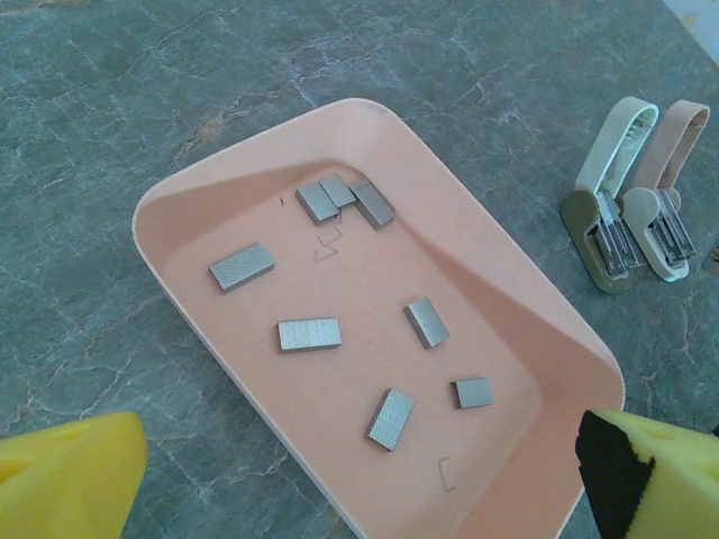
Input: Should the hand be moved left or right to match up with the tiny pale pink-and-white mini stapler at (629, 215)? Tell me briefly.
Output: Confirmed: right.
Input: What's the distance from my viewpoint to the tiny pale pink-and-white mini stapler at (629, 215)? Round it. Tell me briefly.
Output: Estimated at 30 cm.
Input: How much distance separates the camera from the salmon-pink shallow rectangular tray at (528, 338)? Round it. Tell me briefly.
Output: Approximately 21 cm.
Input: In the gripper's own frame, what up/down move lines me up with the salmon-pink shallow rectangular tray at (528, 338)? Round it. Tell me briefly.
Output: Go 5 cm down.
